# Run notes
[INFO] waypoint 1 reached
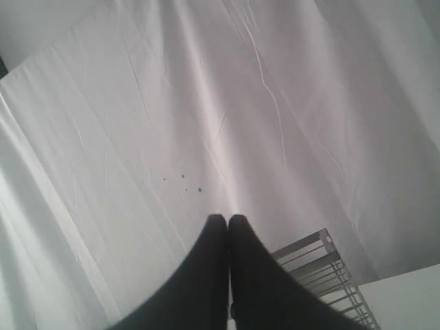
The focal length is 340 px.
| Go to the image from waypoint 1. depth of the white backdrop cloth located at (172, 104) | 944 mm |
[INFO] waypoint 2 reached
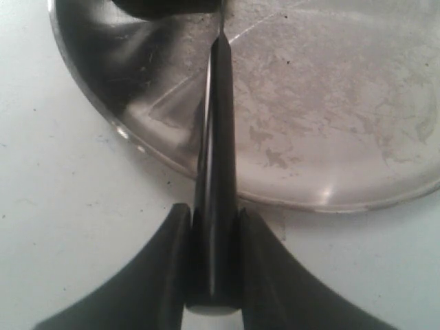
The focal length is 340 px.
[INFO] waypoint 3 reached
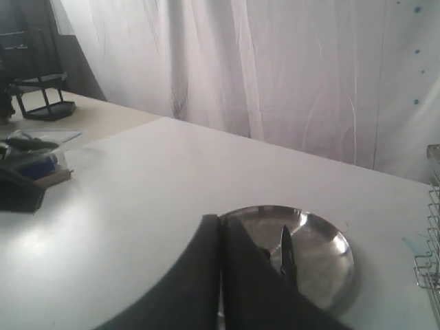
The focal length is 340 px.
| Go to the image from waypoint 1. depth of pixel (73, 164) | 1062 mm |
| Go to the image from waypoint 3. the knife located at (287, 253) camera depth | 528 mm |
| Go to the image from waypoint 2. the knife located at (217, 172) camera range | 124 mm |
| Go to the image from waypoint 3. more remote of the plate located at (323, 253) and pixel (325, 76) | Pixel (325, 76) |
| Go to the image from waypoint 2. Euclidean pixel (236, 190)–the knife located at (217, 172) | 10 mm |
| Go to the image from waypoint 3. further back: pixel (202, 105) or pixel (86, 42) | Pixel (86, 42) |
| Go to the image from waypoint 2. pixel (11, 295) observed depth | 127 mm |
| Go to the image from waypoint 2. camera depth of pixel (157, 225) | 145 mm |
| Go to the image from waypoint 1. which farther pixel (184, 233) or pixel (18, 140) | Pixel (18, 140) |
